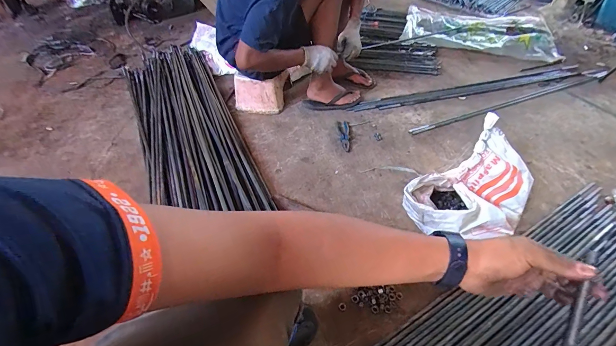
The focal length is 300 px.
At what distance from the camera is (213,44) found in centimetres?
148.1

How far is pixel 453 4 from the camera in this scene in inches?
80.37

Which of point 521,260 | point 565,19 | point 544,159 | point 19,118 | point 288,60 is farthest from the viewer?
point 565,19

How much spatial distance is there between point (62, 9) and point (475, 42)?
2.53 meters

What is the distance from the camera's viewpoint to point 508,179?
3.022 ft

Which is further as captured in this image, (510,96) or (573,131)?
(510,96)

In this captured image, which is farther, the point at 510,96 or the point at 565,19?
the point at 565,19

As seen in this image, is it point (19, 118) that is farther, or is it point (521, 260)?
point (19, 118)

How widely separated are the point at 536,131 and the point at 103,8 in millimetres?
2765

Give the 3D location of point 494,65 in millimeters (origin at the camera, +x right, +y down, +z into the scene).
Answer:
(955, -549, 1532)

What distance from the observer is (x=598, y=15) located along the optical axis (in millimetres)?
1824

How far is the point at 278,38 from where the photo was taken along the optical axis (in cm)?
101.3

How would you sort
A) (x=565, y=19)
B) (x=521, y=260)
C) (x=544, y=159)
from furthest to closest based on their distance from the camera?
1. (x=565, y=19)
2. (x=544, y=159)
3. (x=521, y=260)

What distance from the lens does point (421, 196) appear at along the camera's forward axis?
88.1 centimetres

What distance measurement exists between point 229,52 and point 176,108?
32.6cm

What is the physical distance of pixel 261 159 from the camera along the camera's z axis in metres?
1.12

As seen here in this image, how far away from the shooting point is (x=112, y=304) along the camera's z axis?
7.27 inches

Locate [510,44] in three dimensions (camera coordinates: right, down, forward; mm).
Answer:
(1092, -697, 1617)

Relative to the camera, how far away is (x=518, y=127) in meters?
1.24

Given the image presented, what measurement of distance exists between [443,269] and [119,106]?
1.46 metres

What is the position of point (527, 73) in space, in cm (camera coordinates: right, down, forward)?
(111.0, -50.3, 151.7)

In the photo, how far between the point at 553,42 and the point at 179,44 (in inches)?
82.88

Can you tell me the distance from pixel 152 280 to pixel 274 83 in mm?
1118
